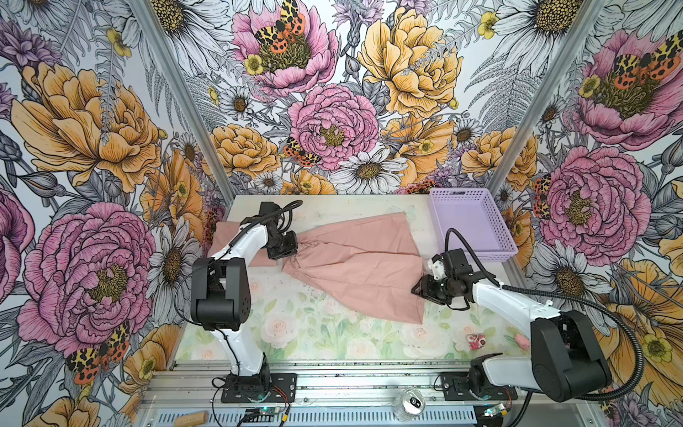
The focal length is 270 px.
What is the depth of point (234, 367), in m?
0.62
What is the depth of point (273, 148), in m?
1.09
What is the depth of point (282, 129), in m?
1.02
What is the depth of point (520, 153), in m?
1.05
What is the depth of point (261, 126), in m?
1.01
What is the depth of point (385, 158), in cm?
112.5
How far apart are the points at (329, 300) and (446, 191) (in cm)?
67.7
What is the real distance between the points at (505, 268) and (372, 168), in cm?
64.8
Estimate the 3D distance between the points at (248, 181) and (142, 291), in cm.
61.3
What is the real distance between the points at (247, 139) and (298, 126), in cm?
21.5
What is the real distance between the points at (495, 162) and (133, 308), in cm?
135.1
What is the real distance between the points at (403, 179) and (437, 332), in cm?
64.6
